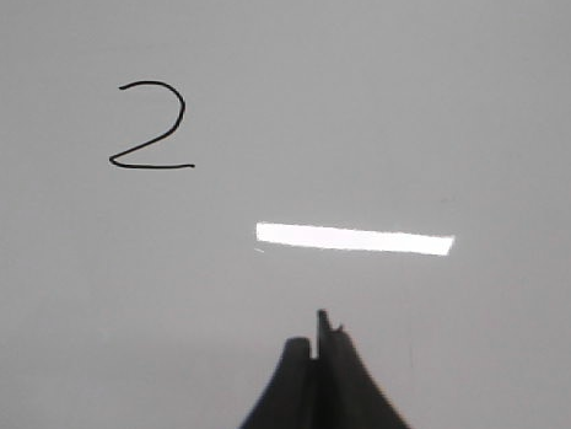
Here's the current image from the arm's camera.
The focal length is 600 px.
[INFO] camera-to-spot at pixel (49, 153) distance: 379 millimetres
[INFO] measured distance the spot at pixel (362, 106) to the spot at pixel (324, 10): 66 millimetres
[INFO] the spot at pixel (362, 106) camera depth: 376 millimetres
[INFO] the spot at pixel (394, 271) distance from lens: 367 millimetres
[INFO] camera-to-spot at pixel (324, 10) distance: 384 millimetres
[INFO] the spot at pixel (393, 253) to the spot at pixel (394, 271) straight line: 10 millimetres
